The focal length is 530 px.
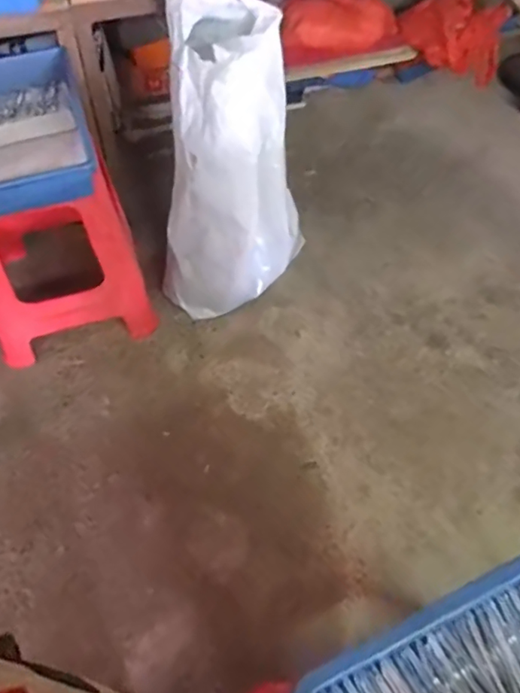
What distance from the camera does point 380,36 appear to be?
5.591 feet

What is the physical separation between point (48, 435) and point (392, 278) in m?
0.98

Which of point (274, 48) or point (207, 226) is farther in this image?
point (207, 226)

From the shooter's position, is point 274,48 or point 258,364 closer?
point 274,48

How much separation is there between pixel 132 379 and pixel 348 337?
546mm

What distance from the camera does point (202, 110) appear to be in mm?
1023

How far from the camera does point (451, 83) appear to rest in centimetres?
195.2

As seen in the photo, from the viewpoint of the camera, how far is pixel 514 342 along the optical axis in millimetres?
1353

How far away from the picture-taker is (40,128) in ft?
3.34

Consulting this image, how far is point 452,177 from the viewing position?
172.4cm

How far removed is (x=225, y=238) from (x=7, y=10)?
0.64 metres

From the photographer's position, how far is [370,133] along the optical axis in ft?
6.17

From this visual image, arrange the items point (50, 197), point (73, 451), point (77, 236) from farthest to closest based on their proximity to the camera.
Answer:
1. point (77, 236)
2. point (73, 451)
3. point (50, 197)

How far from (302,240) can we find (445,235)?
16.86 inches

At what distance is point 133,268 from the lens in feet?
3.88

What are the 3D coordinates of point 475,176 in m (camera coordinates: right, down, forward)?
(0.702, -0.566, 1.744)

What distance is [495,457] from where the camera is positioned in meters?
1.23

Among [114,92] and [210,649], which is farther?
[114,92]

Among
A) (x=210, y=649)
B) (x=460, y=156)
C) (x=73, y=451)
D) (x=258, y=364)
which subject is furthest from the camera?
(x=460, y=156)

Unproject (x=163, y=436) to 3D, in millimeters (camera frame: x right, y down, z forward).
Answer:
(-215, 189, 1178)

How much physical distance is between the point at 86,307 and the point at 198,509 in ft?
1.68

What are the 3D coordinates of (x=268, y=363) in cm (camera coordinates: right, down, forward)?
(1.5, 3.2, 129.0)

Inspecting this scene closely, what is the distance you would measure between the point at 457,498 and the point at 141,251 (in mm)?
1037
